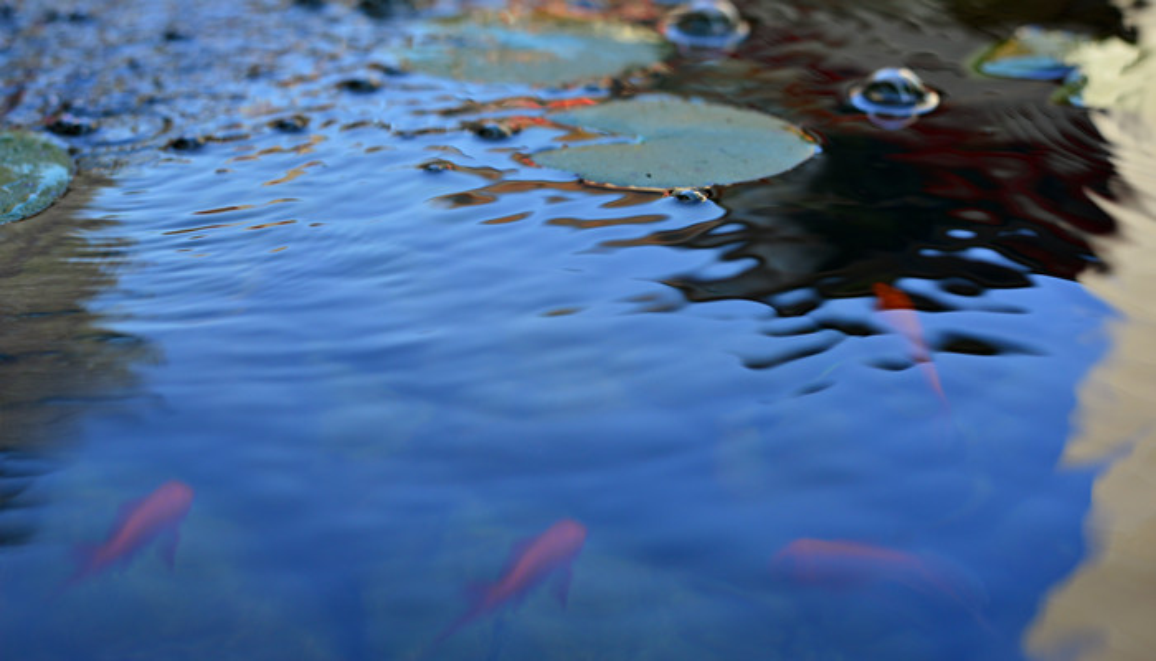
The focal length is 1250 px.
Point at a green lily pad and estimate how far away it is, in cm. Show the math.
Location: (677, 146)
Edge pixels: (532, 156), (816, 146)
Size in pixels = √((816 − 532)² + (156 − 146)²) = 284 px
Real size ≈ 14.7 cm
Depth = focal length × real size / size in pixels = 1250 × 14.7 / 284 = 64.7 cm
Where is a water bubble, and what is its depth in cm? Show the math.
Location: (894, 95)
Edge pixels: (849, 91), (938, 96)
Size in pixels = √((938 − 849)² + (96 − 91)²) = 89 px
Real size ≈ 5.2 cm
Depth = focal length × real size / size in pixels = 1250 × 5.2 / 89 = 73.0 cm
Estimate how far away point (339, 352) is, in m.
0.507
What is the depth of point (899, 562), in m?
0.427
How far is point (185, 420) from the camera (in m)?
0.478
